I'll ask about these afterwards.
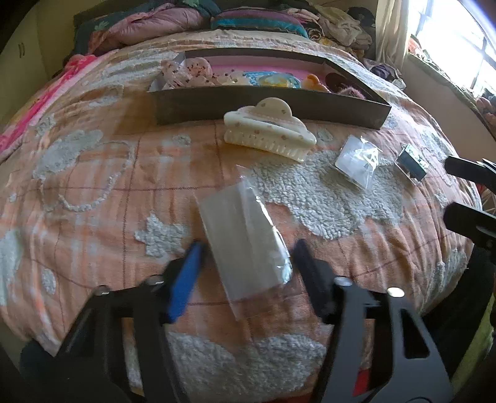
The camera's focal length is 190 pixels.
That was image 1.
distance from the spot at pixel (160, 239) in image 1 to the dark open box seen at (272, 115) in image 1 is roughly 0.13 metres
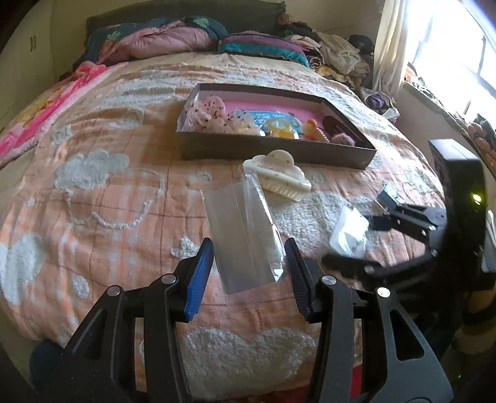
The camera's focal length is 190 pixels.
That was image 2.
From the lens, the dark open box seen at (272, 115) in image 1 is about 0.15 metres away.
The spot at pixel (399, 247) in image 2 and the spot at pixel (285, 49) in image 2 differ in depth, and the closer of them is the spot at pixel (399, 247) in image 2.
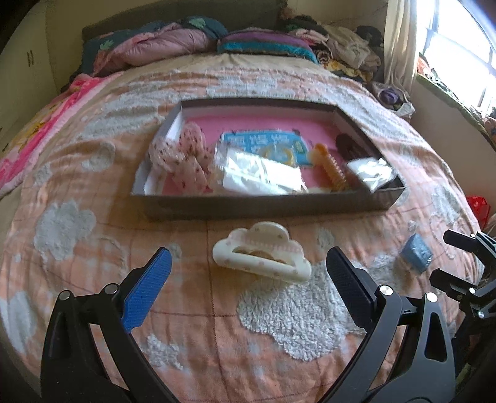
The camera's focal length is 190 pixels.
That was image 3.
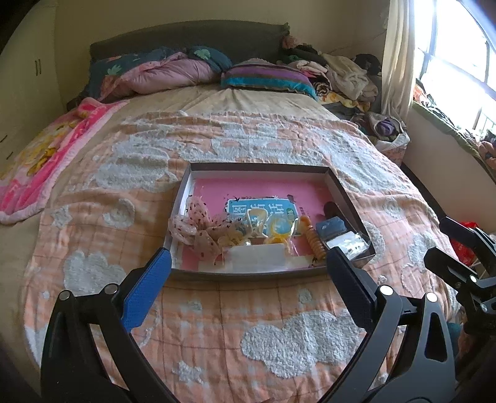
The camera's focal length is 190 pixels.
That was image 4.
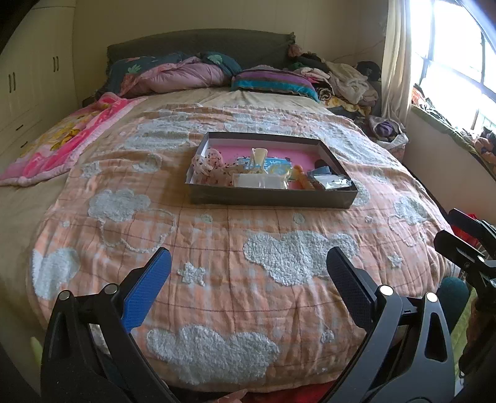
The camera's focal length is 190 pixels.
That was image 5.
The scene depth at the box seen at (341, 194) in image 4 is 0.34 metres.
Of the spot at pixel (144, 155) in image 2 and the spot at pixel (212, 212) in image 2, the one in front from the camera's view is the spot at pixel (212, 212) in image 2.
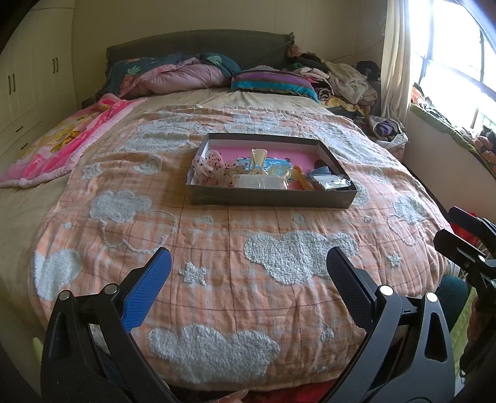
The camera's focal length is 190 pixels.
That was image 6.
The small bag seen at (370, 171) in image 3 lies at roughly 0.17 metres from the camera.
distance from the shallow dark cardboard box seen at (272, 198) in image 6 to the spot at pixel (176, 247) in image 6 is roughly 0.17 metres
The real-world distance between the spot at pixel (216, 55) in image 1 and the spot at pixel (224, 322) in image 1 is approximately 0.40 metres.
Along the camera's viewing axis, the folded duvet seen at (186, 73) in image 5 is 1.08 metres out.
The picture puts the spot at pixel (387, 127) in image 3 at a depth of 0.36 metres.
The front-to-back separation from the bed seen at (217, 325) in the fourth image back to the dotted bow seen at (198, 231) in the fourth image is 0.07 metres.
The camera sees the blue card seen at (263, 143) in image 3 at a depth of 0.26 metres.
